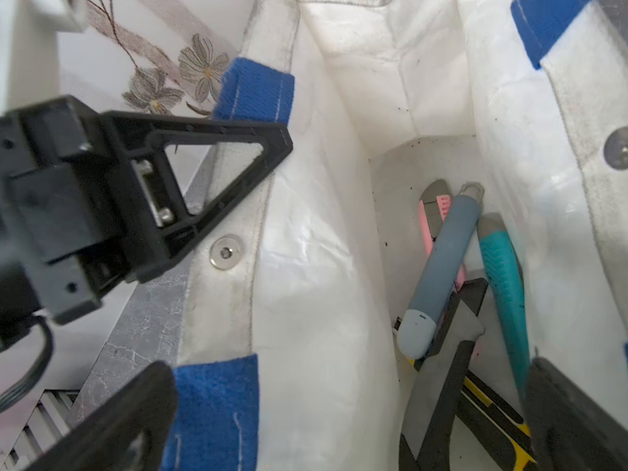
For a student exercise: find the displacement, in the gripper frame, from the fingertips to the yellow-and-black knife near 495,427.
10.8 cm right; 16.8 cm down; 9.0 cm forward
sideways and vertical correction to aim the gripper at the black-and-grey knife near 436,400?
6.3 cm right; 14.6 cm down
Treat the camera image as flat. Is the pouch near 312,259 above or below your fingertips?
above
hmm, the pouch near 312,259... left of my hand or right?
left
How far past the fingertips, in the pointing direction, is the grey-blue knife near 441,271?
17.2 cm
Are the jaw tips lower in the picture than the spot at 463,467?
no
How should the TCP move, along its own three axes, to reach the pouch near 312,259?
1.8 cm left; 2.8 cm down; 8.7 cm forward
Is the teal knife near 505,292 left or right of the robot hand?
right
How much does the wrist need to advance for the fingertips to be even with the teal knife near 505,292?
15.5 cm
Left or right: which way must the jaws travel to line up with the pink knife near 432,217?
right
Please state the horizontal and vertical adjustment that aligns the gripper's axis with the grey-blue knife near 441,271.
8.1 cm right; 10.5 cm down
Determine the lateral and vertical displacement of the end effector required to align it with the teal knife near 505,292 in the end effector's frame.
12.9 cm right; 11.0 cm down
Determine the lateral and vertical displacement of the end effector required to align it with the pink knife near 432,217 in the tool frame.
8.8 cm right; 9.7 cm down
